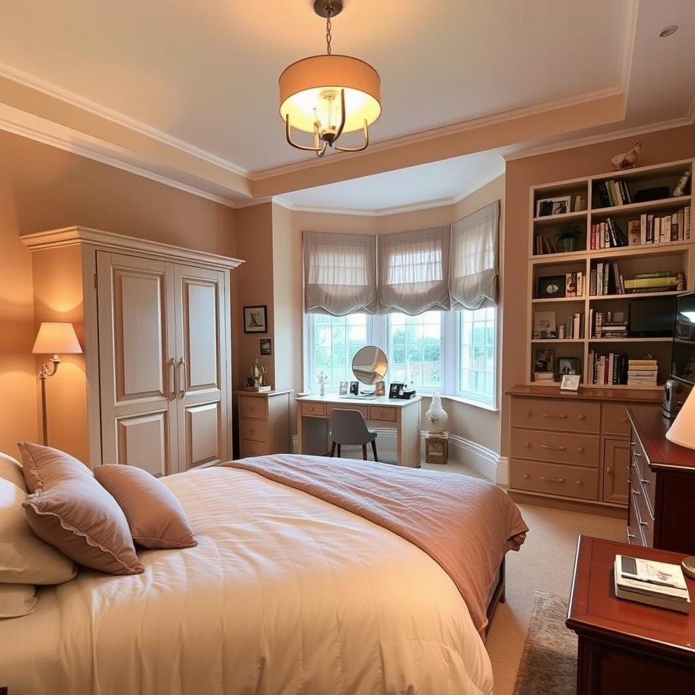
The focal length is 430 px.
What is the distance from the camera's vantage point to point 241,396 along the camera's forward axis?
435 cm

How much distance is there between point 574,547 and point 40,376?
359cm

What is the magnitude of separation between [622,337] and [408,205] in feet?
8.57

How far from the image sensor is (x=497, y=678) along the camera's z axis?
66.8 inches

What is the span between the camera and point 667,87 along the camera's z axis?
8.46 ft

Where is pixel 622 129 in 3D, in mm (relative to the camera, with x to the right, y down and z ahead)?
(1964, -1561, 3070)

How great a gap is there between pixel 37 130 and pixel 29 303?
1.16 m

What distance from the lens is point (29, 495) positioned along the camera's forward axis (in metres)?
1.38

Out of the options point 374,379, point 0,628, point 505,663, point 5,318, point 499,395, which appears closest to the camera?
point 0,628

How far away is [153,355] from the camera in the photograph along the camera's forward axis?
10.3 ft

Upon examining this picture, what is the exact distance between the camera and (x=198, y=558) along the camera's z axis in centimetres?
134

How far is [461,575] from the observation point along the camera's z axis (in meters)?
1.40

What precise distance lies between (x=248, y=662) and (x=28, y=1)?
9.91 ft

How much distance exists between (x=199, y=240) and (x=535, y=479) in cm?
365

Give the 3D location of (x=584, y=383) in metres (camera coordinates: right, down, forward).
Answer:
(1.83, 0.28, 3.32)

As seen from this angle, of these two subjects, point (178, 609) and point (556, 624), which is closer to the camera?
point (178, 609)

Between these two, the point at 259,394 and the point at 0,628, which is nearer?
the point at 0,628

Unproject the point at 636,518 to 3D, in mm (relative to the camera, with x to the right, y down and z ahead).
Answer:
(1516, 894, 2248)

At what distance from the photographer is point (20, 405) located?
2873mm

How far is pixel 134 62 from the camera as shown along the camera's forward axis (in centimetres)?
258

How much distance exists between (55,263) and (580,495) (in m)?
3.93

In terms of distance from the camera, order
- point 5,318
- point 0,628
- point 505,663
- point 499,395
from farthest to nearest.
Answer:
point 499,395, point 5,318, point 505,663, point 0,628
